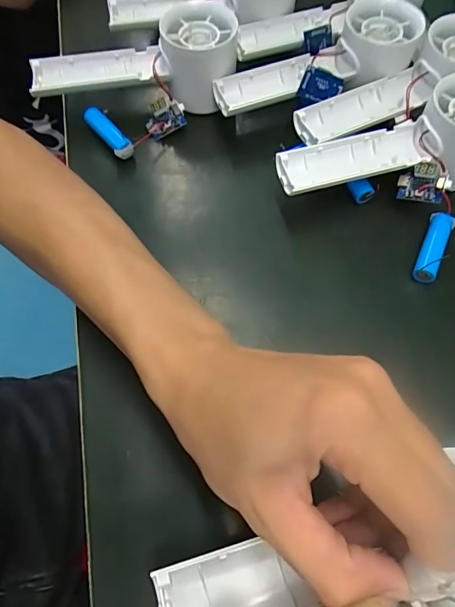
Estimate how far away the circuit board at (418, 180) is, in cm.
28.7
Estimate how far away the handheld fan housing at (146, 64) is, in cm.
32.6
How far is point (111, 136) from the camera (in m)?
0.313
